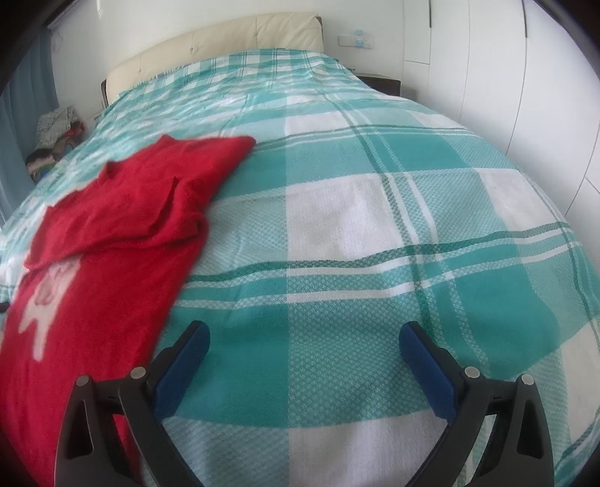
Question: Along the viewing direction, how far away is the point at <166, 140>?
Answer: roughly 26.8 centimeters

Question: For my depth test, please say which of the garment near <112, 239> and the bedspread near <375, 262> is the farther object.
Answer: the garment

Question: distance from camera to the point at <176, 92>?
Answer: roughly 87.6 centimeters

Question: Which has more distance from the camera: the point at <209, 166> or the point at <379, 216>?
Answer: the point at <209, 166>

